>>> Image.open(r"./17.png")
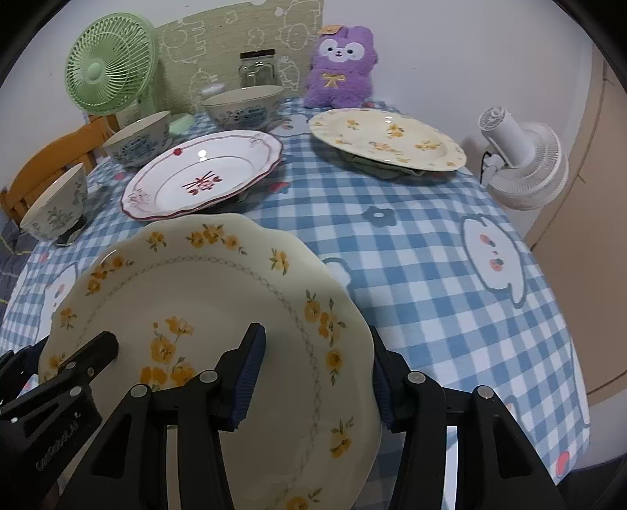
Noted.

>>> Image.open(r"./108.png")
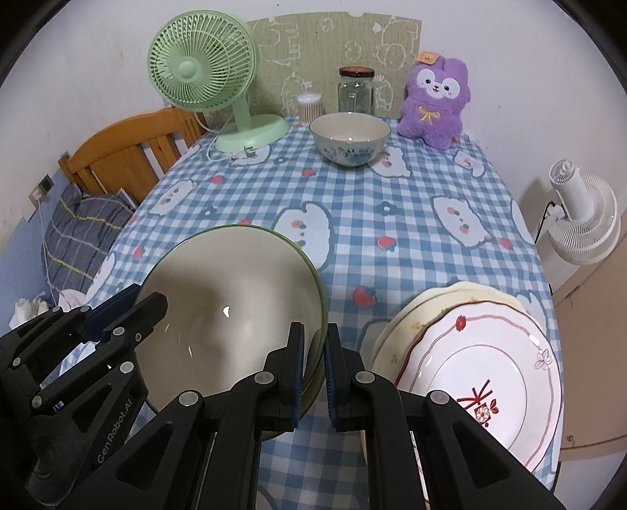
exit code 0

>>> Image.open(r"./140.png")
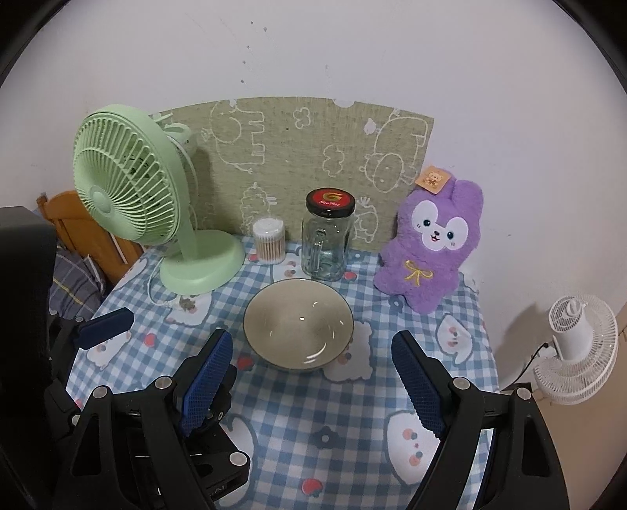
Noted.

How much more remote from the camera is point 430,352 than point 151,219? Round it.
roughly 0.07 m
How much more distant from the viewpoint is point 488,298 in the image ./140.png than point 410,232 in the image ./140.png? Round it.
roughly 0.14 m
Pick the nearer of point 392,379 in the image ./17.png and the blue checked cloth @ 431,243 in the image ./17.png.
point 392,379 in the image ./17.png
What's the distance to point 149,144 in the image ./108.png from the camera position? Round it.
roughly 0.58 m
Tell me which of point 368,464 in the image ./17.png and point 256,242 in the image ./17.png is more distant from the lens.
point 256,242 in the image ./17.png
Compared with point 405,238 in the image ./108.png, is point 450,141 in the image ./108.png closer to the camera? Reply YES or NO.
NO
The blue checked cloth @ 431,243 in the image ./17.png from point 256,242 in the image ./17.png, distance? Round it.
roughly 0.13 m
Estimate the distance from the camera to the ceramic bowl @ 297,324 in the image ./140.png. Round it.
roughly 0.31 m
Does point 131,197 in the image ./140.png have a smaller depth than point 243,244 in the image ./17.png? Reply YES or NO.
NO
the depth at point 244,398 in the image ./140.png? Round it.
roughly 0.26 m
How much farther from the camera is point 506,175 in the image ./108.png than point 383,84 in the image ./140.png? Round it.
0.24 m
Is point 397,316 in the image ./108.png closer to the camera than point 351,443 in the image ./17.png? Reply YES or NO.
NO
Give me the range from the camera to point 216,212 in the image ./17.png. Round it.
roughly 0.20 m
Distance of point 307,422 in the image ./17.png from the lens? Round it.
roughly 0.09 m
